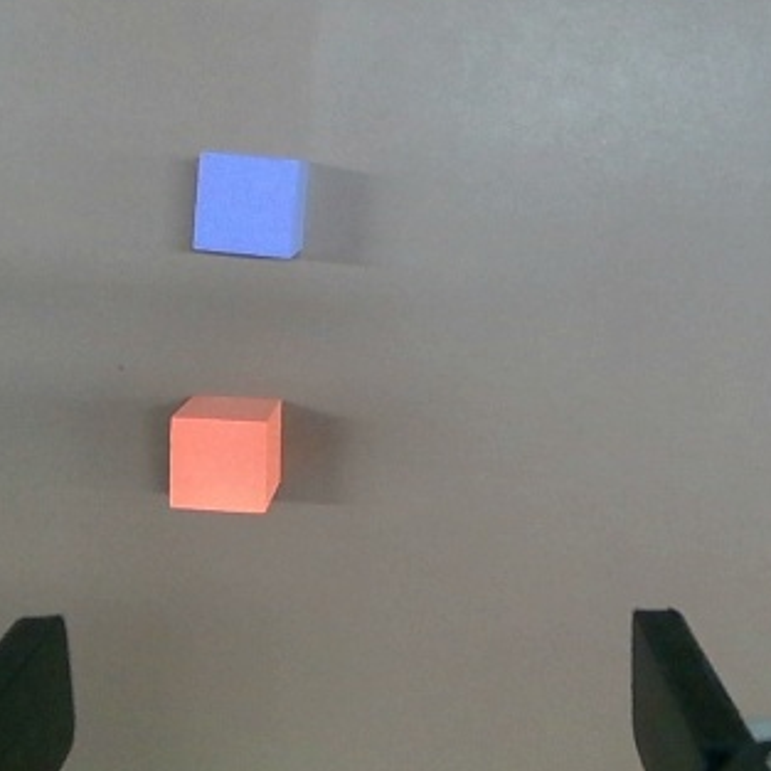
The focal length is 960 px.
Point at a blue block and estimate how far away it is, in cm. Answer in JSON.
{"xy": [247, 193], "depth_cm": 57.5}
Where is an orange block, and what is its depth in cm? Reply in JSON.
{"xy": [225, 439], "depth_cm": 59.9}
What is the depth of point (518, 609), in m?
0.67
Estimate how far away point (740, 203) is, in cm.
63.2
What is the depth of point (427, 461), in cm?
66.1
